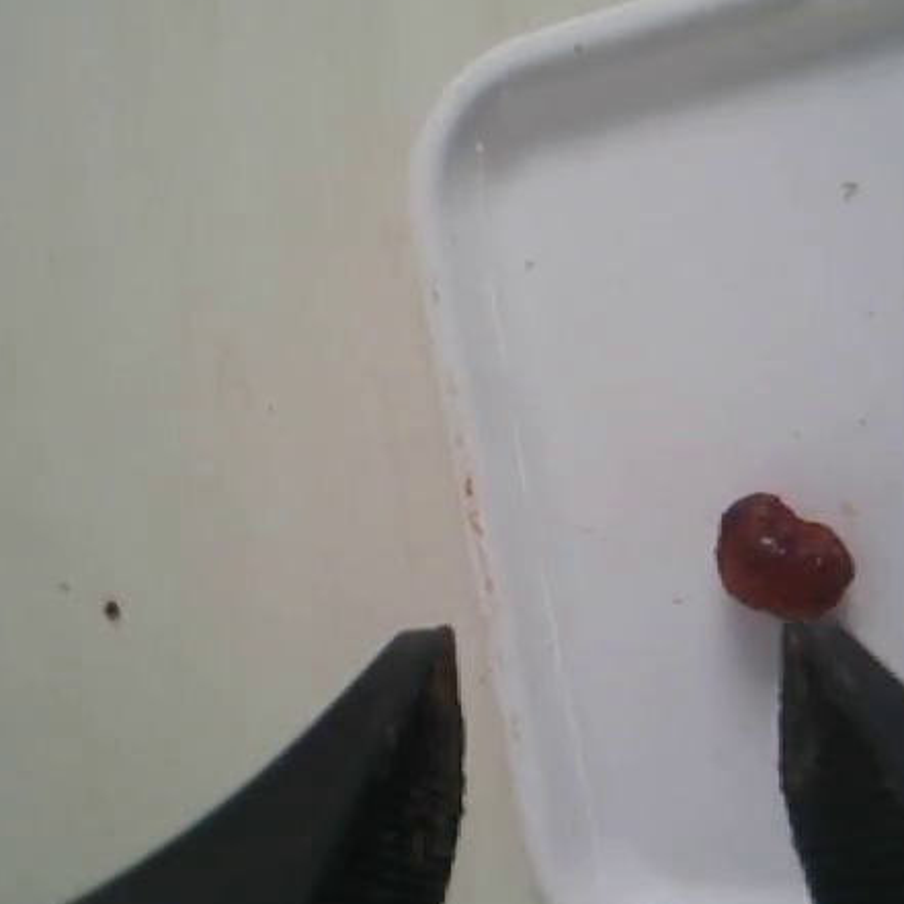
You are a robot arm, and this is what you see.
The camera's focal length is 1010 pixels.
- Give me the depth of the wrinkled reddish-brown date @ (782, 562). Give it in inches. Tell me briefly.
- The z-distance from the camera to the wrinkled reddish-brown date @ (782, 562) is 6.9 in.
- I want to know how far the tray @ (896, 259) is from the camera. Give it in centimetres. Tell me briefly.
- The range from the camera to the tray @ (896, 259) is 18.1 cm.
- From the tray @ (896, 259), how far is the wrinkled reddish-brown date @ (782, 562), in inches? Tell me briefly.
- The 3D distance between the tray @ (896, 259) and the wrinkled reddish-brown date @ (782, 562) comes to 2.3 in.
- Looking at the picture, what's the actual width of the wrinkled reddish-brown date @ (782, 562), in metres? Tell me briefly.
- The true width of the wrinkled reddish-brown date @ (782, 562) is 0.024 m.
